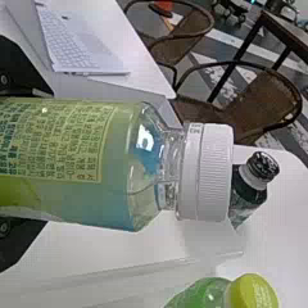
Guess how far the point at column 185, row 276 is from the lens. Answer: 28.9 cm.
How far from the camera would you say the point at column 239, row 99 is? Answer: 151.6 cm.
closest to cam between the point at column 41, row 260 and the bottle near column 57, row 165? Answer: The bottle near column 57, row 165.
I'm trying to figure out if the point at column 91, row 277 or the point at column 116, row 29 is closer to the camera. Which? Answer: The point at column 91, row 277.
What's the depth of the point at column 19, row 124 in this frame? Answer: 11.6 cm.
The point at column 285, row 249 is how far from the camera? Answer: 42.7 cm.
